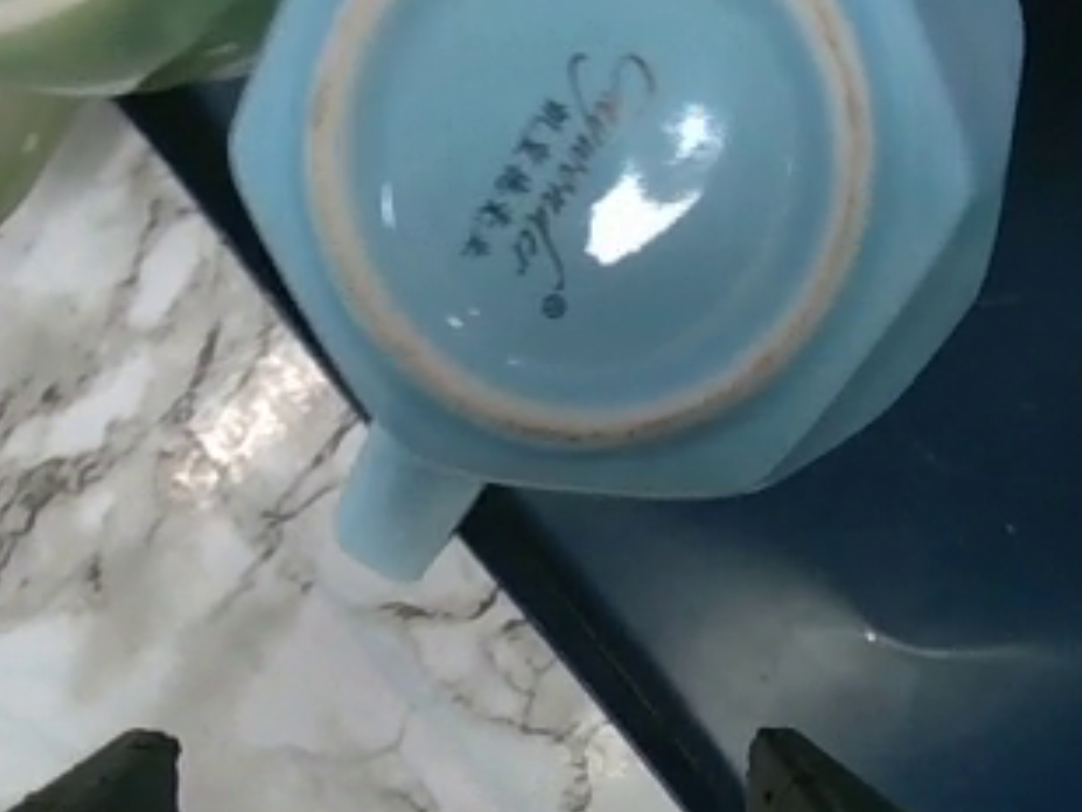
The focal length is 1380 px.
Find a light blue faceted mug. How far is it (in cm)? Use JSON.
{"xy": [628, 110], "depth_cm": 11.1}
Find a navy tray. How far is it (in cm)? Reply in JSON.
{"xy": [1024, 607], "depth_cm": 23.2}
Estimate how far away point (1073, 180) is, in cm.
20.6
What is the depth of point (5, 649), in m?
0.283
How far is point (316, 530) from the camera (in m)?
0.257
